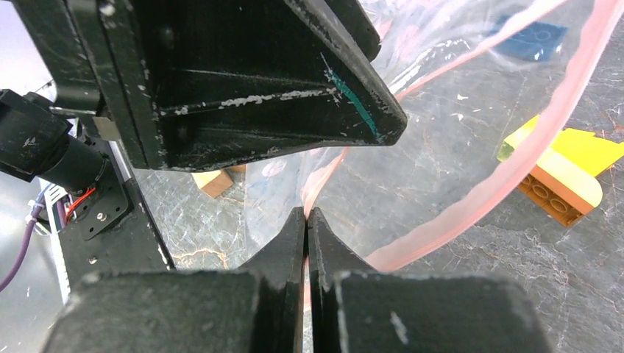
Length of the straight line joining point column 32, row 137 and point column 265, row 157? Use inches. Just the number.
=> 14.4
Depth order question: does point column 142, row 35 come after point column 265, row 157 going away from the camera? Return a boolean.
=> false
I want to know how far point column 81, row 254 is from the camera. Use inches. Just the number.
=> 15.0
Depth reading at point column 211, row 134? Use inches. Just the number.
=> 3.9
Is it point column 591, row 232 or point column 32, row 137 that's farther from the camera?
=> point column 32, row 137
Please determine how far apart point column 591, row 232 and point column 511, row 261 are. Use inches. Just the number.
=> 2.5
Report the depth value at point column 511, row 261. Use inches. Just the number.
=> 10.0
